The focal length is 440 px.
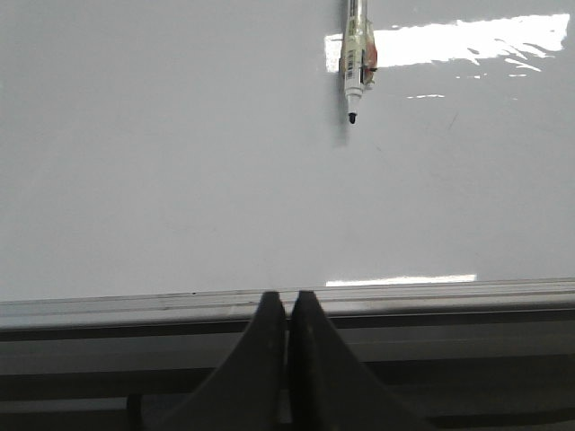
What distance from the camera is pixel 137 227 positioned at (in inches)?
12.99

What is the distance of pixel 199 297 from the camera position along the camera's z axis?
0.316 meters

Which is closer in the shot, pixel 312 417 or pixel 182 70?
pixel 312 417

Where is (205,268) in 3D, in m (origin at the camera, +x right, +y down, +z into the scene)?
(-0.060, 0.051, 0.323)

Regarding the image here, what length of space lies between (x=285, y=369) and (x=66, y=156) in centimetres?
30.1

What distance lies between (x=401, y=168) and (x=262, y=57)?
14.5 cm

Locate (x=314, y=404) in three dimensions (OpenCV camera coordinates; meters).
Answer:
(0.004, 0.032, 0.068)

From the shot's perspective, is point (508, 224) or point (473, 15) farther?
point (473, 15)

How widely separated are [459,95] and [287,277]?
198 mm

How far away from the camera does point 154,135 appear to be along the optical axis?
0.349m

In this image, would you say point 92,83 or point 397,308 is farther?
point 92,83

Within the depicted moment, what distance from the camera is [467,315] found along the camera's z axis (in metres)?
0.315

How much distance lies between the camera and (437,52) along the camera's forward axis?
366 mm

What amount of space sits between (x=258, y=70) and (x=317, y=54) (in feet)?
0.167

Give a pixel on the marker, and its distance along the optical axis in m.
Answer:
[357, 64], 0.337 m

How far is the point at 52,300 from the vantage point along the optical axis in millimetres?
317

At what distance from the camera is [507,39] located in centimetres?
36.8

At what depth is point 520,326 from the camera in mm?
323
